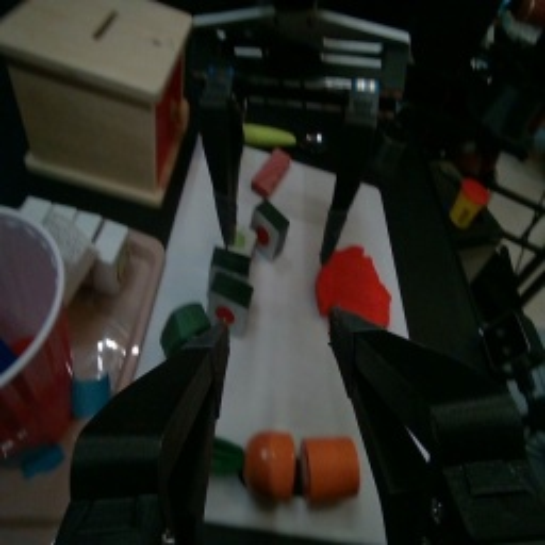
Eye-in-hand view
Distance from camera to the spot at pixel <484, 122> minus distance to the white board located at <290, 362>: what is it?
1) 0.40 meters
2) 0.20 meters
1) 0.40 meters
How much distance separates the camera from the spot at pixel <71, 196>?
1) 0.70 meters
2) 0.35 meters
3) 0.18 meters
2) 0.35 meters
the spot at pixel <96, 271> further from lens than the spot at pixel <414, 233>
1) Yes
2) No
2) No
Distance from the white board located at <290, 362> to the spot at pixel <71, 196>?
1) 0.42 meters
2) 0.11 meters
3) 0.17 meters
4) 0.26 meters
4) 0.26 meters
